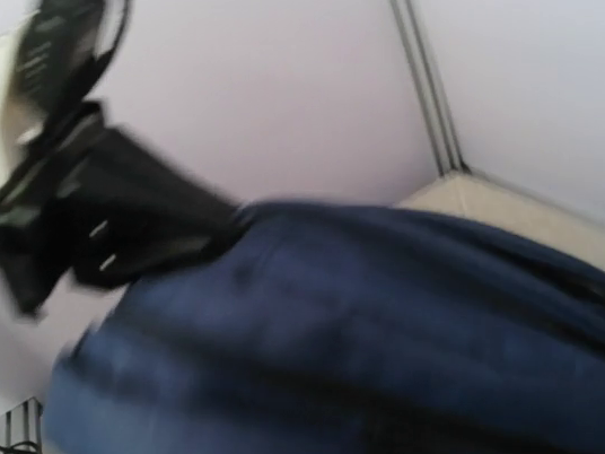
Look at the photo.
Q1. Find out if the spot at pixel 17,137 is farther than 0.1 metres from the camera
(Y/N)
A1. Y

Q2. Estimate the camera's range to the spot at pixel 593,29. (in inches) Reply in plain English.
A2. Looking through the camera, the spot at pixel 593,29 is about 21.4 inches away.

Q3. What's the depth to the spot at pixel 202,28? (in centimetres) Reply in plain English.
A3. The spot at pixel 202,28 lies at roughly 70.9 centimetres from the camera.

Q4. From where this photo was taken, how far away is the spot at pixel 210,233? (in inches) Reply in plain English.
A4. Measured from the camera, the spot at pixel 210,233 is 9.6 inches away.

